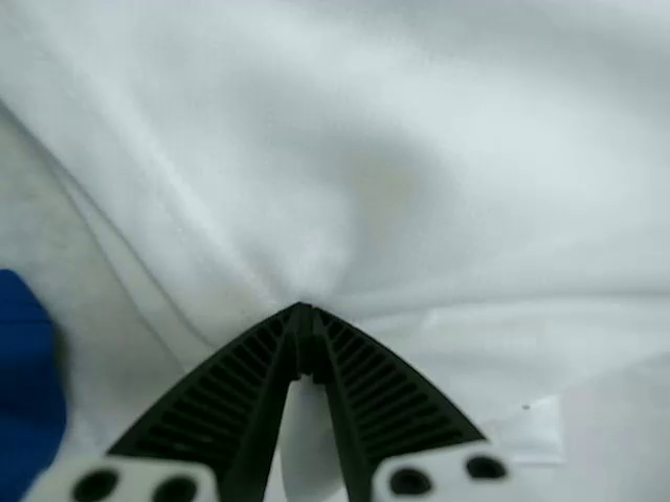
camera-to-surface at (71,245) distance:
0.12 metres
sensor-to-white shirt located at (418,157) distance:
0.10 metres
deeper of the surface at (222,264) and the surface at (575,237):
The surface at (222,264)
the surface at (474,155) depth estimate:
0.10 metres
